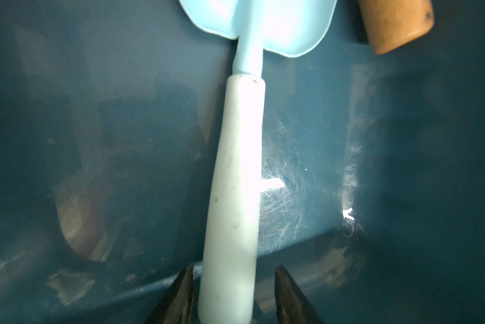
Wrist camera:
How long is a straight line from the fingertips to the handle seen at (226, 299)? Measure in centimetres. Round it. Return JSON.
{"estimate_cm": 2}

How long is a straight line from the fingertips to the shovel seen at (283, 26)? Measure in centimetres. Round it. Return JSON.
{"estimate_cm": 11}

